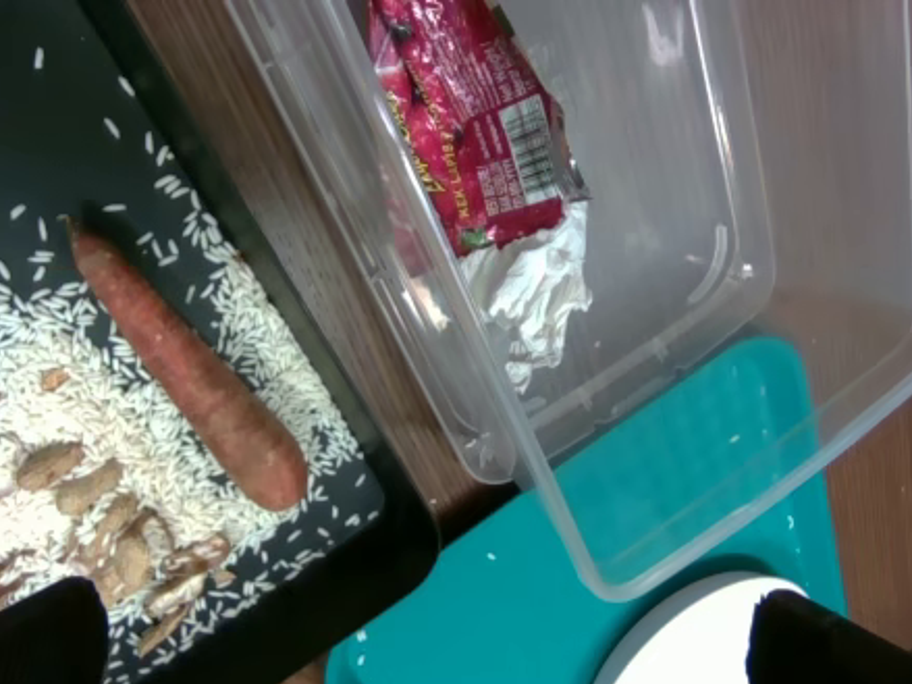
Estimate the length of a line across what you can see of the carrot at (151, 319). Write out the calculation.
Actual size ~ 12.6 cm
Edge pixels: (71, 219), (298, 503)
Size in the image = sqrt((298 - 71)**2 + (503 - 219)**2) = 364 px
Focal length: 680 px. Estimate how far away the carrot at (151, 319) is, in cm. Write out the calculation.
Distance from the camera = focal length * actual size / size in the image = 680 * 12.6 / 364 = 23.5 cm
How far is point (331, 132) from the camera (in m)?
0.24
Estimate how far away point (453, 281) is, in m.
0.18
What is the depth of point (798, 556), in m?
0.46
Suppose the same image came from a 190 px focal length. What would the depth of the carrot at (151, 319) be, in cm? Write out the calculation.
Distance from the camera = focal length * actual size / size in the image = 190 * 12.6 / 364 = 6.6 cm
